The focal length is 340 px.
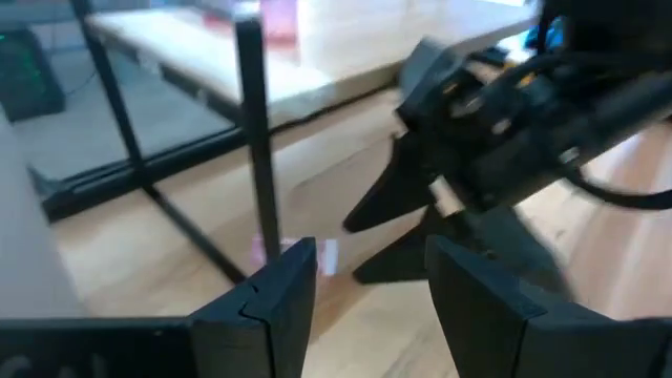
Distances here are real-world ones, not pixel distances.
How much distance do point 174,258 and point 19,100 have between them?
2534mm

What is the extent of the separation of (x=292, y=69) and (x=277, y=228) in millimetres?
77

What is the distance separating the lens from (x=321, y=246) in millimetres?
276

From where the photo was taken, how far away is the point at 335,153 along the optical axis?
385mm

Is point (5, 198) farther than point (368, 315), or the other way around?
point (368, 315)

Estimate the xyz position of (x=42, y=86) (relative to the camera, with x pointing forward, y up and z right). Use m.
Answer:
(2.037, 0.639, -1.797)

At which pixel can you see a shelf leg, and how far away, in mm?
[258,137], 130 mm

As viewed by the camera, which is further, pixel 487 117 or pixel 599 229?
pixel 599 229

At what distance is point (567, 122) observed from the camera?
0.17 metres

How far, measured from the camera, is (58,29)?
235.3cm

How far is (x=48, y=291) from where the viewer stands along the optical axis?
0.556 feet

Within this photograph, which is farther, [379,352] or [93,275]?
[93,275]

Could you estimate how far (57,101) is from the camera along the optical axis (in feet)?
6.97

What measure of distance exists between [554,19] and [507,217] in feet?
0.31

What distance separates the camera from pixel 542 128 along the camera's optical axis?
0.565 ft

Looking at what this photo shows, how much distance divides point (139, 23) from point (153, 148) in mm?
150

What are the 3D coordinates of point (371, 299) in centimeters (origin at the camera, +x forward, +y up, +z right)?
(23.9, -7.6, 2.2)

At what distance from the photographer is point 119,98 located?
0.885 feet
